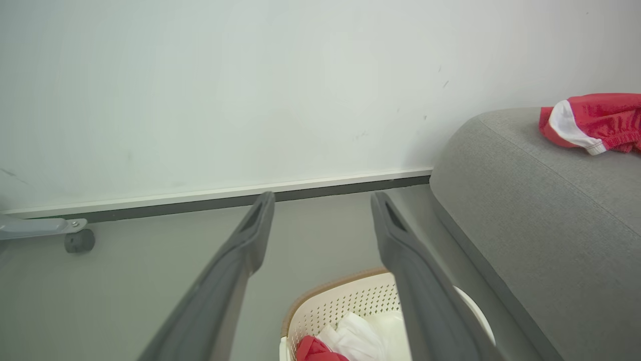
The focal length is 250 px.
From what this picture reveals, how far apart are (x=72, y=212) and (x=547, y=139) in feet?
3.518

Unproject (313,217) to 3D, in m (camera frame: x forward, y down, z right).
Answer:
(0.703, 0.079, -0.025)

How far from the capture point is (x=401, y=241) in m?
0.084

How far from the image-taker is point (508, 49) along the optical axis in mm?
595

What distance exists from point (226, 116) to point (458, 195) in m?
0.568

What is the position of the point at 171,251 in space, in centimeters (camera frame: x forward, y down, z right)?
(58.4, 15.2, -37.2)

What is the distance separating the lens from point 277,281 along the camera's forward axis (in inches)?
21.88

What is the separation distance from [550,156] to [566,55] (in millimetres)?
490

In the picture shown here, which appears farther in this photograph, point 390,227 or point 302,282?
point 302,282

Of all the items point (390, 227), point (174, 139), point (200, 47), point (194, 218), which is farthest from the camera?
point (194, 218)

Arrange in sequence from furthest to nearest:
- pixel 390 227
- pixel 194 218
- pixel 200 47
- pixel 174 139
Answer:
pixel 194 218, pixel 174 139, pixel 200 47, pixel 390 227

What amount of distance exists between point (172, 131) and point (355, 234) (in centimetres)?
51.9

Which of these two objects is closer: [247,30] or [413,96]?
[247,30]

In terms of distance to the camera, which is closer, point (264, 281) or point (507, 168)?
point (507, 168)

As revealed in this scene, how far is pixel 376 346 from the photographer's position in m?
0.446

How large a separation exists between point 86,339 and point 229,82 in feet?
1.901

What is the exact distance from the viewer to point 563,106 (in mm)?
401

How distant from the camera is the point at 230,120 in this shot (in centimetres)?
55.2

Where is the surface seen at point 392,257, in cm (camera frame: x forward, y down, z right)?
(8.7, 2.4, 2.5)

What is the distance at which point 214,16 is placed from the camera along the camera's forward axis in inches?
16.77

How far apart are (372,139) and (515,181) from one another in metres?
0.345

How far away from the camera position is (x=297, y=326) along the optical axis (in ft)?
1.318

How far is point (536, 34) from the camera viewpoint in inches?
23.05
